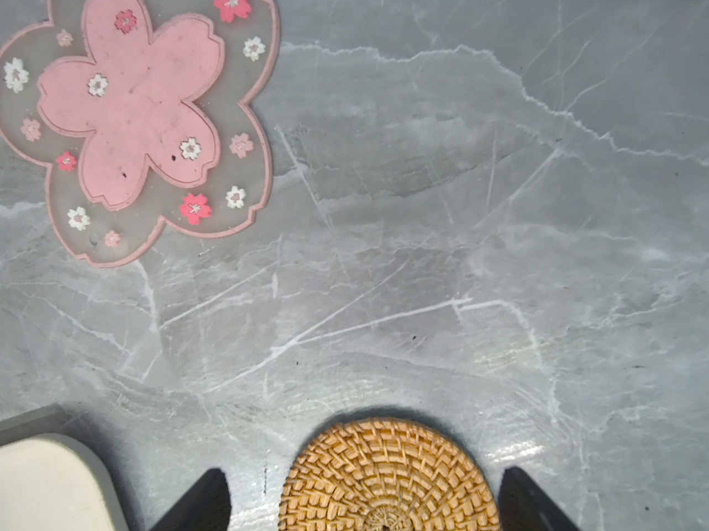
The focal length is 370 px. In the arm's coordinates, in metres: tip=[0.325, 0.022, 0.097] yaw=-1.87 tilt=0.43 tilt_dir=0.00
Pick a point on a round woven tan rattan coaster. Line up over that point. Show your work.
Round woven tan rattan coaster: pixel (391, 521)
Going straight down, the gripper lands at: (383, 375)
Offset right in the picture ≈ 0.004 m
Offset up in the picture ≈ -0.065 m
Picture right, in the arm's axes = (cos(yaw), sin(yaw)) = (cos(-1.87), sin(-1.87)) = (-0.295, -0.956)
Picture up, in the arm's axes = (-sin(yaw), cos(yaw)) = (0.956, -0.295)
Move = offset right × picture right + offset up × picture up = 0.004 × (-0.295, -0.956) + (-0.065) × (0.956, -0.295) = (-0.063, 0.015) m
Goal = tip + move = (0.325, 0.022) + (-0.063, 0.015) = (0.262, 0.037) m
Length of the move = √((-0.063)² + 0.015²) = 0.065 m
Lined up already (within 0.02 m)? 0.065 ≥ 0.02, so no
